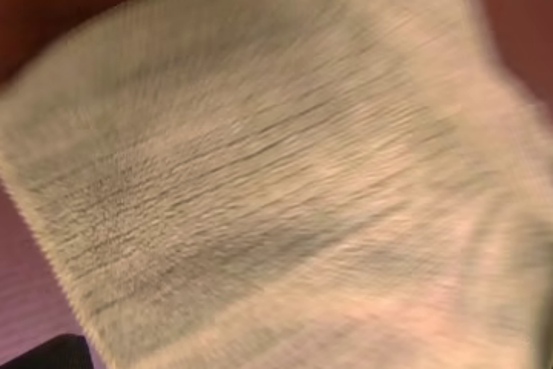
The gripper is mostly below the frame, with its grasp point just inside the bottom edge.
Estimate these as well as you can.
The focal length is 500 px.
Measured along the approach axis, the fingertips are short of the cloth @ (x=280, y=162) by thirteen centimetres.
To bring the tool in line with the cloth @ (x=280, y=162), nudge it left.
